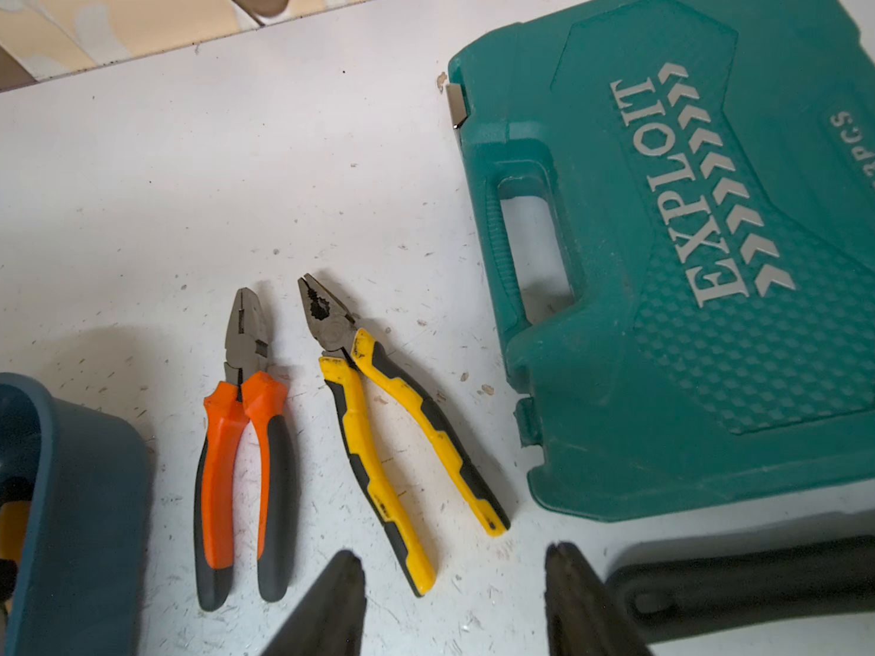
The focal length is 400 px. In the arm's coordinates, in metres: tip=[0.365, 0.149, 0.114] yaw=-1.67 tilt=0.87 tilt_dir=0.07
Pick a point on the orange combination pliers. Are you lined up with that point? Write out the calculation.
Orange combination pliers: at (220, 484)
Going straight down, the gripper lands at: (500, 552)
Error right in the picture: about -0.150 m
Error up in the picture: about 0.028 m
Picture right, in the arm's axes = (cos(yaw), sin(yaw)) = (cos(-1.67), sin(-1.67)) = (-0.099, -0.995)
Picture up, in the arm's axes = (-sin(yaw), cos(yaw)) = (0.995, -0.099)
Move = error right * picture right + error up * picture up = -0.150 * (-0.099, -0.995) + 0.028 * (0.995, -0.099) = (0.043, 0.146) m
Goal = tip + move = (0.365, 0.149) + (0.043, 0.146) = (0.408, 0.295) m
Length of the move = sqrt(0.043^2 + 0.146^2) = 0.152 m
Lined up (within 0.02 m)? 0.152 >= 0.02, so no
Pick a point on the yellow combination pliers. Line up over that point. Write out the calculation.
Yellow combination pliers: at (329, 318)
Going straight down, the gripper lands at: (500, 552)
Error right in the picture: about -0.094 m
Error up in the picture: about 0.115 m
Picture right, in the arm's axes = (cos(yaw), sin(yaw)) = (cos(-1.67), sin(-1.67)) = (-0.099, -0.995)
Picture up, in the arm's axes = (-sin(yaw), cos(yaw)) = (0.995, -0.099)
Move = error right * picture right + error up * picture up = -0.094 * (-0.099, -0.995) + 0.115 * (0.995, -0.099) = (0.124, 0.082) m
Goal = tip + move = (0.365, 0.149) + (0.124, 0.082) = (0.489, 0.231) m
Length of the move = sqrt(0.124^2 + 0.082^2) = 0.149 m
Lined up before the move (within 0.02 m)? 0.149 >= 0.02, so no
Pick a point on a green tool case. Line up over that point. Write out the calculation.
Green tool case: at (731, 307)
Going straight down, the gripper lands at: (500, 552)
Error right in the picture: about 0.096 m
Error up in the picture: about 0.085 m
Picture right, in the arm's axes = (cos(yaw), sin(yaw)) = (cos(-1.67), sin(-1.67)) = (-0.099, -0.995)
Picture up, in the arm's axes = (-sin(yaw), cos(yaw)) = (0.995, -0.099)
Move = error right * picture right + error up * picture up = 0.096 * (-0.099, -0.995) + 0.085 * (0.995, -0.099) = (0.075, -0.104) m
Goal = tip + move = (0.365, 0.149) + (0.075, -0.104) = (0.440, 0.045) m
Length of the move = sqrt(0.075^2 + (-0.104)^2) = 0.128 m
Lined up before the move (within 0.02 m)? 0.128 >= 0.02, so no
